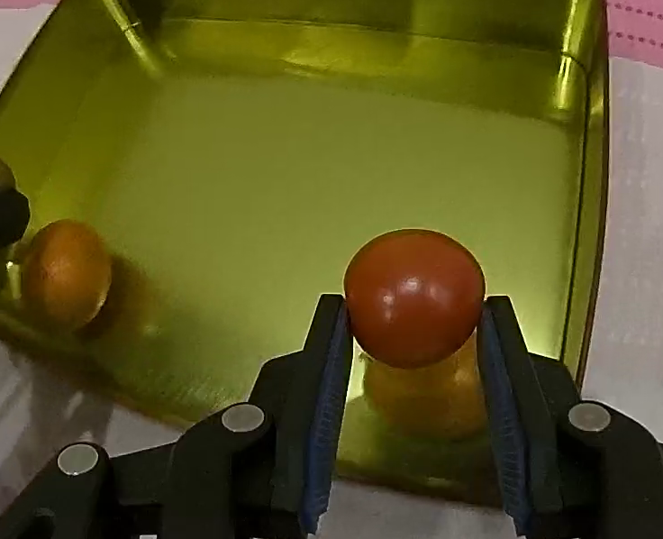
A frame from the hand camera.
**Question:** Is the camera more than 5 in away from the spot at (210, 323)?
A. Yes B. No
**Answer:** A. Yes

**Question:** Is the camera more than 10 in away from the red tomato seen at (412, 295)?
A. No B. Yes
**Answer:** A. No

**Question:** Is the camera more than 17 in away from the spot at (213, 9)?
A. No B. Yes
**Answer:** A. No

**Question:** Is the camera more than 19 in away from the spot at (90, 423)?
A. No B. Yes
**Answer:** A. No

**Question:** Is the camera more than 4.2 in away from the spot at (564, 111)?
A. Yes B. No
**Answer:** A. Yes

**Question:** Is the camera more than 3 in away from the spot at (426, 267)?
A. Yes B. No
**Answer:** A. Yes

